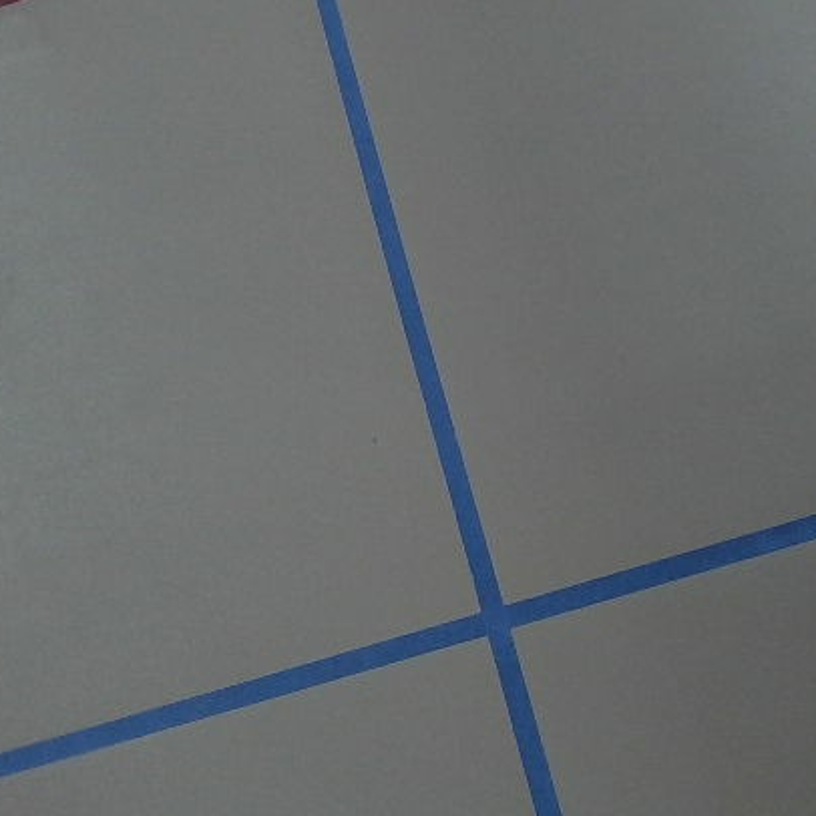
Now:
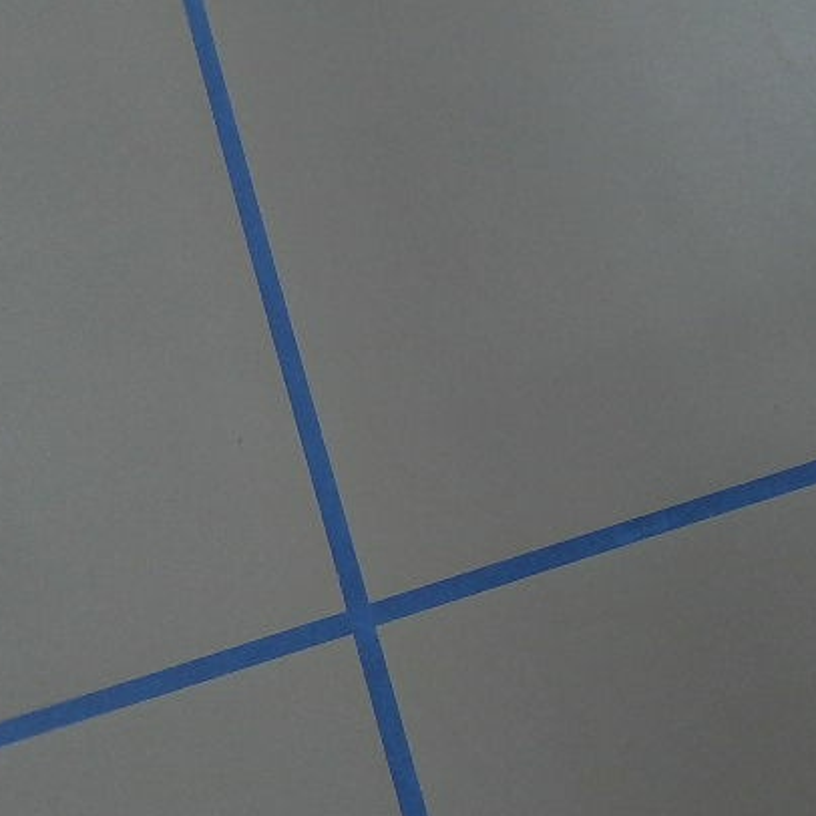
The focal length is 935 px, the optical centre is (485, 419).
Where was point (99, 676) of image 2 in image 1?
[239, 669]
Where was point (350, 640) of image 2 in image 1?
[485, 641]
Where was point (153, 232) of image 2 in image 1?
[290, 234]
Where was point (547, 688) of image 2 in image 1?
[687, 697]
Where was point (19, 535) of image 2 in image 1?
[163, 529]
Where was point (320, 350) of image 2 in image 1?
[454, 350]
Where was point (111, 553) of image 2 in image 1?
[251, 549]
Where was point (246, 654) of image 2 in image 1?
[381, 652]
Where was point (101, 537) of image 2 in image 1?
[241, 533]
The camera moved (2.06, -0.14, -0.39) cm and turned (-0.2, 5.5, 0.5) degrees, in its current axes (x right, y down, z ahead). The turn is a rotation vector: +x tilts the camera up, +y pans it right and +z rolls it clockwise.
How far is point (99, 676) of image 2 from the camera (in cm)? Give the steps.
Match in image 1: (239, 669)
Lens distortion: small
Without the rotation = (239, 669) rotated by (0.2, -5.5, -0.5) degrees = (143, 676)
Disparity in x = 143 - 99 = 44 px
Pixels from centre = 143 - 485 = -342 px
Depth = (focal length * move right - pixels from centre * move ahead) / disparity = (935 * 2.06 - (-342) * (-0.39)) / 44 = (1926.1 - 133.38) / 44 = 1792.72 / 44 = 40.7 cm
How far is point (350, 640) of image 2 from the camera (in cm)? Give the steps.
Match in image 1: (485, 641)
Lens distortion: small
Without the rotation = (485, 641) rotated by (0.2, -5.5, -0.5) degrees = (397, 639)
Disparity in x = 397 - 350 = 47 px
Pixels from centre = 397 - 485 = -88 px
Depth = (focal length * move right - pixels from centre * move ahead) / disparity = (935 * 2.06 - (-88) * (-0.39)) / 47 = (1926.1 - 34.32) / 47 = 1891.78 / 47 = 40.3 cm
